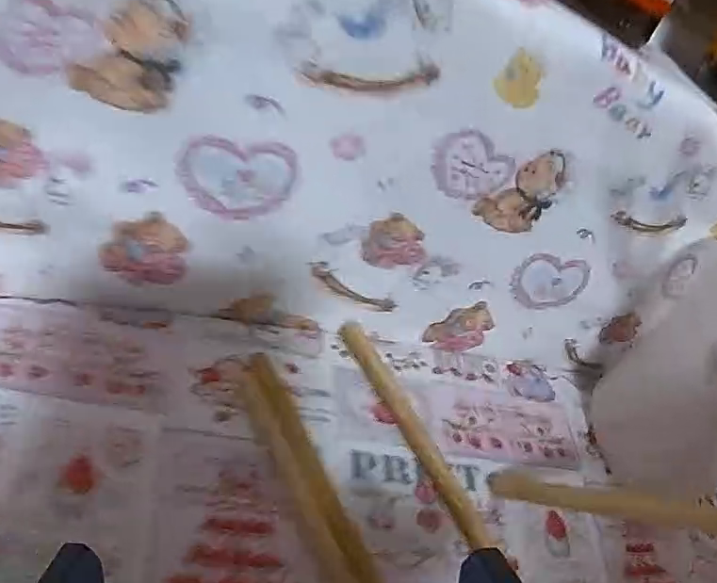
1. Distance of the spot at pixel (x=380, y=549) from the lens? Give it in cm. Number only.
16.9
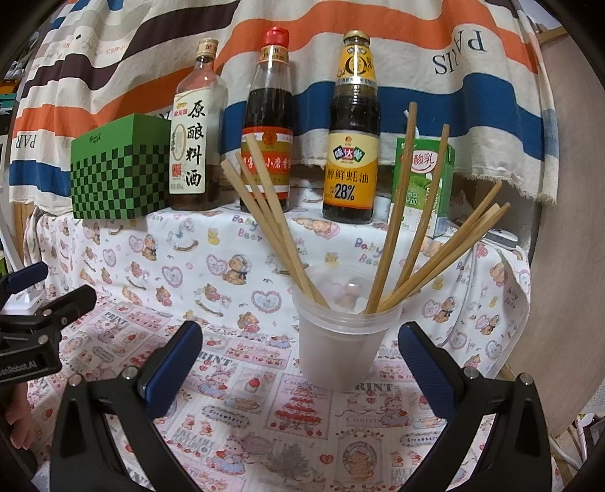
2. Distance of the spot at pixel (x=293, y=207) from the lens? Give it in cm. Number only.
30.8
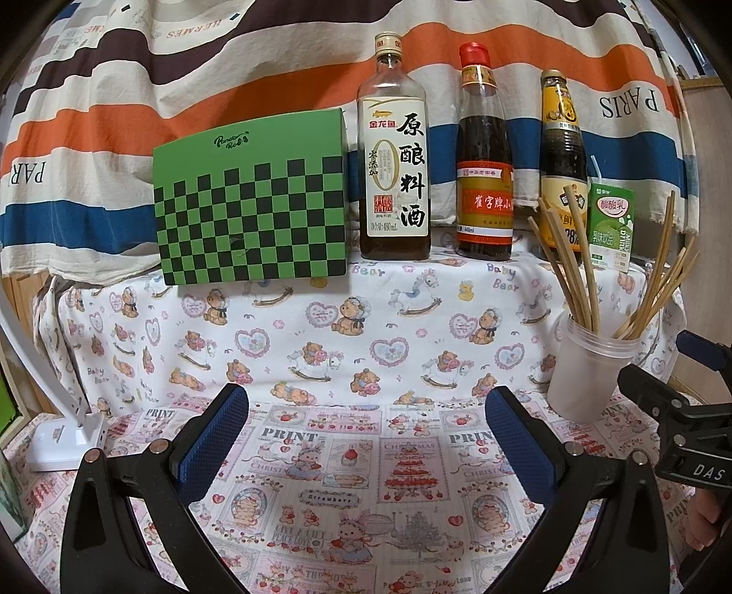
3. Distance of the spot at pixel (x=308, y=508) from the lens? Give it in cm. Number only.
15.8
